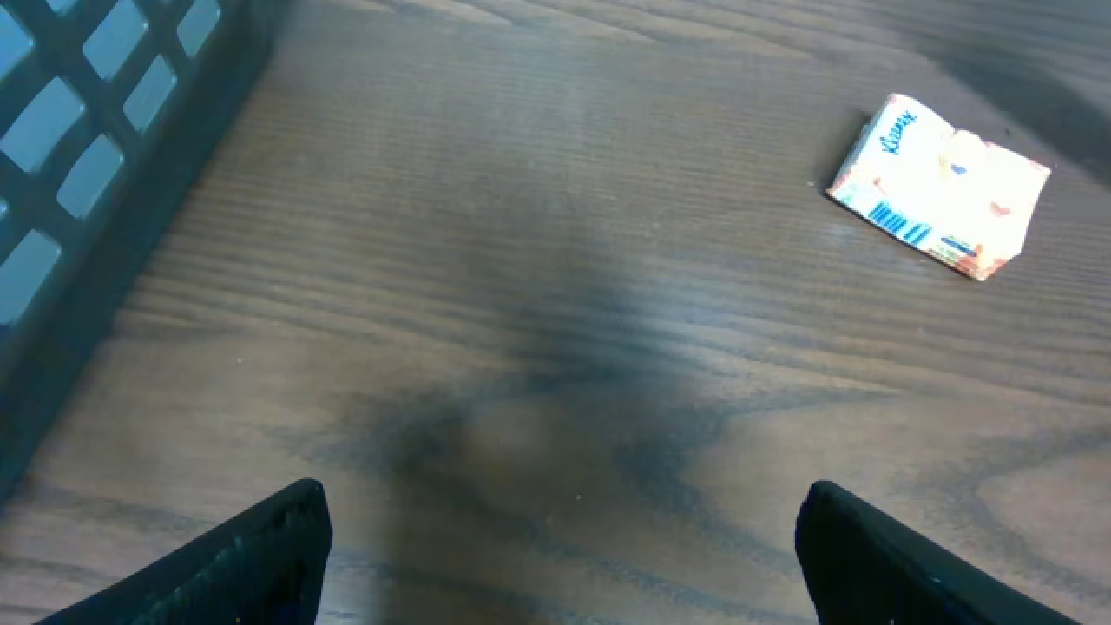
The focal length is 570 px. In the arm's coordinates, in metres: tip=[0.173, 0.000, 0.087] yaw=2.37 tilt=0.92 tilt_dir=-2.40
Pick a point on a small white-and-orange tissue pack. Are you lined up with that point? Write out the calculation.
Small white-and-orange tissue pack: at (943, 188)
Going straight down, the gripper lands at: (533, 549)
Offset right in the picture ~ 0.156 m
Offset up in the picture ~ 0.131 m
Picture right, in the arm's axes = (cos(yaw), sin(yaw)) = (cos(2.37), sin(2.37)) = (-0.717, 0.697)
Picture up, in the arm's axes = (-sin(yaw), cos(yaw)) = (-0.697, -0.717)
Move = offset right * picture right + offset up * picture up = 0.156 * (-0.717, 0.697) + 0.131 * (-0.697, -0.717) = (-0.203, 0.015) m
Target = tip + move = (0.173, 0.000) + (-0.203, 0.015) = (-0.030, 0.015) m
Length of the move = sqrt((-0.203)**2 + 0.015**2) = 0.204 m
Lined up (within 0.02 m)? 0.204 >= 0.02, so no
